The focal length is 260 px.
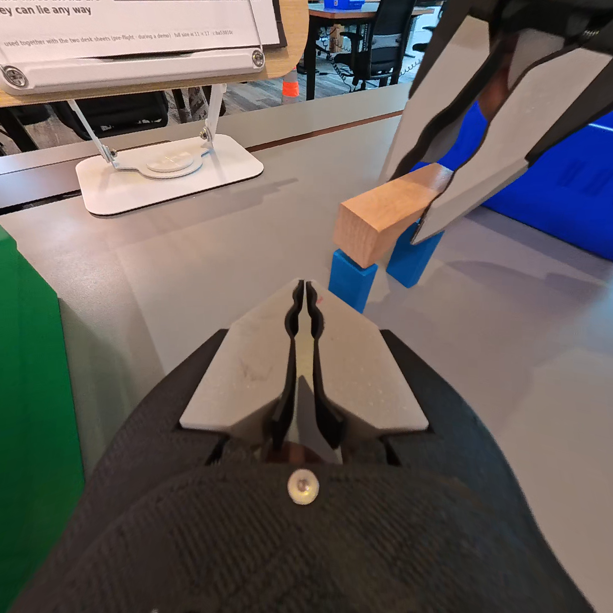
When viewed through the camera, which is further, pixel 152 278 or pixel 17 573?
pixel 152 278

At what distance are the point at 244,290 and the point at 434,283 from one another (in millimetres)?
178

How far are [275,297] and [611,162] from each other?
1.095ft

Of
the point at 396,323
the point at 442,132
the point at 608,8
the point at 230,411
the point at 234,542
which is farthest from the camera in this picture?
the point at 396,323

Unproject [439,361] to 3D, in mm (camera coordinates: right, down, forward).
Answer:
(101, 41, 196)

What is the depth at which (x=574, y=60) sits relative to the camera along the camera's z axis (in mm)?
109

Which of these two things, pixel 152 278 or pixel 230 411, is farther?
pixel 152 278

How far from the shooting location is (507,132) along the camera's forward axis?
0.12 meters

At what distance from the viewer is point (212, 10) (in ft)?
0.75

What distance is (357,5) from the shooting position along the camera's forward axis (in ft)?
7.05

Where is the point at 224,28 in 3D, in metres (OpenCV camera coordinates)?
(-0.075, -0.256, 0.239)

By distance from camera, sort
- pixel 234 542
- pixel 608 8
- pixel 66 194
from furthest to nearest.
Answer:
1. pixel 66 194
2. pixel 608 8
3. pixel 234 542

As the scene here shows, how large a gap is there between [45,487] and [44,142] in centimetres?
320.1

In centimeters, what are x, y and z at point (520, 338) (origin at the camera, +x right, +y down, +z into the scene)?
(17.3, 2.6, 21.0)

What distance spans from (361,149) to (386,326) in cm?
35.2

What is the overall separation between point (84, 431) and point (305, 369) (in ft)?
0.47

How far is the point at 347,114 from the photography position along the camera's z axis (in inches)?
21.10

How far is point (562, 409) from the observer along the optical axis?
176 millimetres

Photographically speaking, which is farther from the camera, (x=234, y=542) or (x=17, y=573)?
(x=17, y=573)

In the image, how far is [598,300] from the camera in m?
0.24

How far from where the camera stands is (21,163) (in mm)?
370

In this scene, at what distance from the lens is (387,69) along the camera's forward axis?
2.52m

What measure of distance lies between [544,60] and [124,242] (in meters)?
0.34
